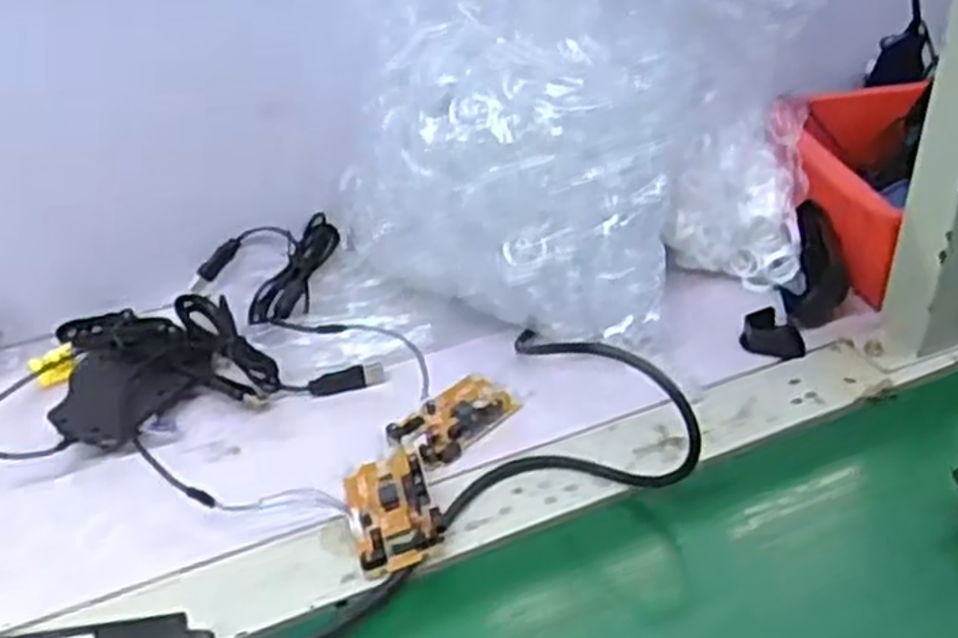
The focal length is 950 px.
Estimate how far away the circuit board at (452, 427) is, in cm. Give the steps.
Opposite edges: (393, 446), (496, 383)
True size ~ 7.2 cm
Size in pixels = sqrt((496 - 393)**2 + (446 - 383)**2) = 121 px
Depth = focal length * true size / size in pixels = 950 * 7.2 / 121 = 56.5 cm
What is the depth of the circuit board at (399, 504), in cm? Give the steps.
Opposite edges: (370, 462), (410, 567)
True size ~ 5.9 cm
Size in pixels = sqrt((410 - 370)**2 + (567 - 462)**2) = 112 px
Depth = focal length * true size / size in pixels = 950 * 5.9 / 112 = 50.0 cm
